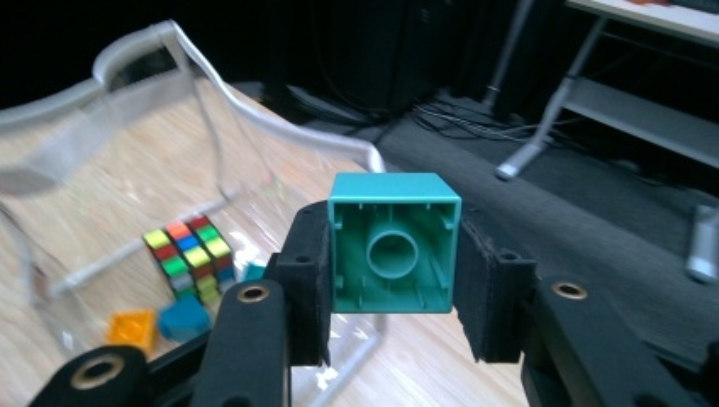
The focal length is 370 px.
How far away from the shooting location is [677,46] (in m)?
1.41

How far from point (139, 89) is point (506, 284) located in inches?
12.19

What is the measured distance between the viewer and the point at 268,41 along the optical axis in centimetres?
150.5

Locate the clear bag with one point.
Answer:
[128, 77]

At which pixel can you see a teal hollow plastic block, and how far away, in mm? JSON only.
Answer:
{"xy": [392, 243], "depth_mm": 98}

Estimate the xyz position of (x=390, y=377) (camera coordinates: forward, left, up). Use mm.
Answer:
(313, -27, -148)

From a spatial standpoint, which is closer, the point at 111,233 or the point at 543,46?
the point at 111,233

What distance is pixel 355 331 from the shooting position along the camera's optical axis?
0.34 meters

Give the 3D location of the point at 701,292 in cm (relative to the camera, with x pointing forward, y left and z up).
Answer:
(129.4, -120.5, -31.4)

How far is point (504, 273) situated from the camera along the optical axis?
69mm

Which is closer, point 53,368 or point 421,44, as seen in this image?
point 53,368

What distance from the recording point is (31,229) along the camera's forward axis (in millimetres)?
376

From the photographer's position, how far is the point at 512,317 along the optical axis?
72 millimetres

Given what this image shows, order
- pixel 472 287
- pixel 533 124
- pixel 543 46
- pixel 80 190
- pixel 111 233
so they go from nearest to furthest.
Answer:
pixel 472 287 → pixel 111 233 → pixel 80 190 → pixel 543 46 → pixel 533 124

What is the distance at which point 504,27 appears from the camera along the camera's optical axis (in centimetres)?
184.4

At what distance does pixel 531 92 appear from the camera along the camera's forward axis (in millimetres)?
1912

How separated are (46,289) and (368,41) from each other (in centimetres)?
142.2

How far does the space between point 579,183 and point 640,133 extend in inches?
12.09

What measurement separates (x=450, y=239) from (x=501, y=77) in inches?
85.91
